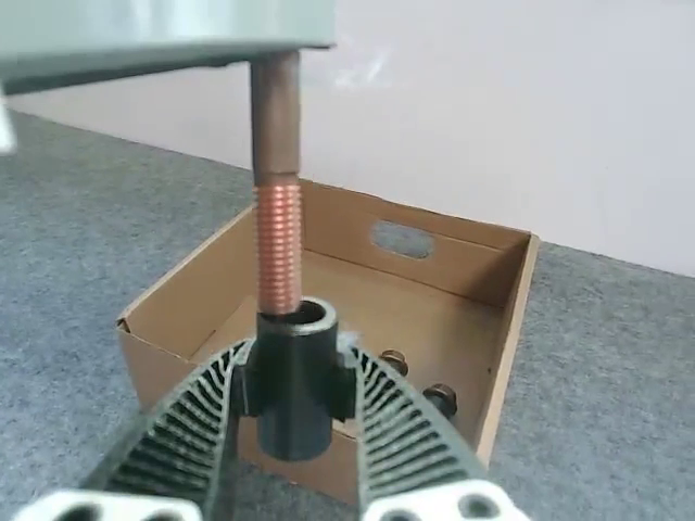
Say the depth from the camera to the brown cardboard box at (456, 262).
Its depth is about 367 millimeters.
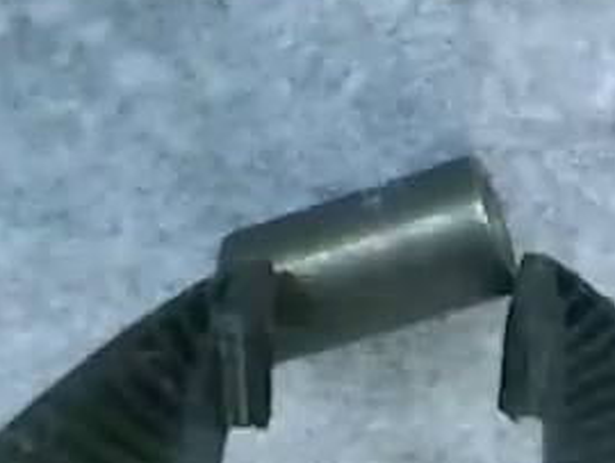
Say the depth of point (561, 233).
Its depth is about 134 millimeters.
